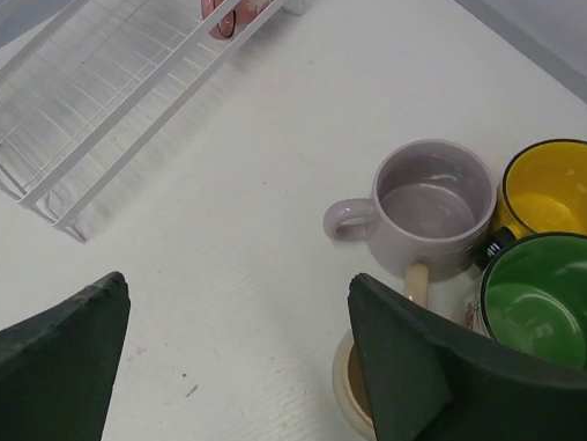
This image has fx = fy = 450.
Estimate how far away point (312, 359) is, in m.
0.401
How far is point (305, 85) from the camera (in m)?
0.526
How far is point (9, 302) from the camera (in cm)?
50.2
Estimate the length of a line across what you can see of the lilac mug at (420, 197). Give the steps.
Real span ≈ 12.1 cm
Edge pixels: (381, 266), (452, 142)
Span in the image = √((452 - 381)² + (266 - 142)²) = 143 px
